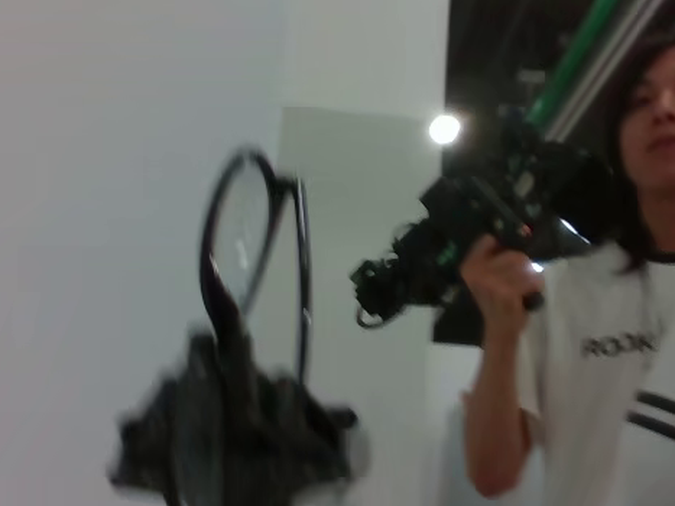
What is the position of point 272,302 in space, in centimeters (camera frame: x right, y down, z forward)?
(-14.0, 10.8, 189.5)

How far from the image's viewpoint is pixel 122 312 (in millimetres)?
876

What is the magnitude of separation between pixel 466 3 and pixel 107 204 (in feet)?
12.900

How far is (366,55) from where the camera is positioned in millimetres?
2132

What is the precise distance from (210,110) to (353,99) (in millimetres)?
1147

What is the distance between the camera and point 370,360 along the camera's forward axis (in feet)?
6.197

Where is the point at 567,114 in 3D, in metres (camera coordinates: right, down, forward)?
(1.102, -0.663, 4.239)

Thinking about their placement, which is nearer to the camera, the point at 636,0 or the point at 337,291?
the point at 337,291

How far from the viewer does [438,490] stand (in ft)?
8.827

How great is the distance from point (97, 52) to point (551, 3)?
3.826 metres

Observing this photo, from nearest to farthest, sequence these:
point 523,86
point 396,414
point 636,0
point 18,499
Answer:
point 18,499 → point 396,414 → point 636,0 → point 523,86

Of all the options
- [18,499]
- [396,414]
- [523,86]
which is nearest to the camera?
[18,499]

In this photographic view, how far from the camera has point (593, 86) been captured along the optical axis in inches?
157.69

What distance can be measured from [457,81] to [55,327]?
4.544 m

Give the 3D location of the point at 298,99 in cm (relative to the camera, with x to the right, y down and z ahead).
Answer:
(-9.1, -35.9, 206.0)

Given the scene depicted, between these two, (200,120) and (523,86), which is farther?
(523,86)

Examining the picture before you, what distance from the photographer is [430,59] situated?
2161 millimetres

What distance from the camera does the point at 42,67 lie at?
37.03 inches

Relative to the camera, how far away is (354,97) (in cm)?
208.8

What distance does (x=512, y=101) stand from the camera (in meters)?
5.200

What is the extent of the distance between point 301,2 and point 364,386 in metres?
0.946

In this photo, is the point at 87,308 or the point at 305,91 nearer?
the point at 87,308

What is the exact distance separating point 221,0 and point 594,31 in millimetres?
3091
